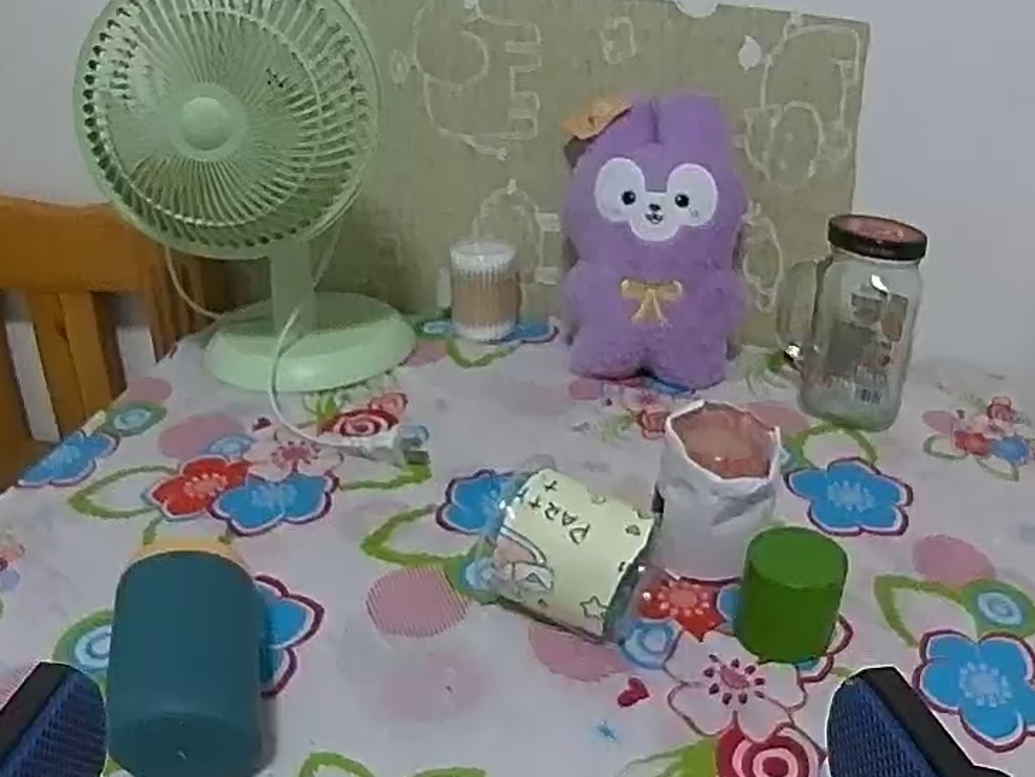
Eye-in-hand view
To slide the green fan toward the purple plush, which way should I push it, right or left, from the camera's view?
right

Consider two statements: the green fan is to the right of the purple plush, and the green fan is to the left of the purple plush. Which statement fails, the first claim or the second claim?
the first claim

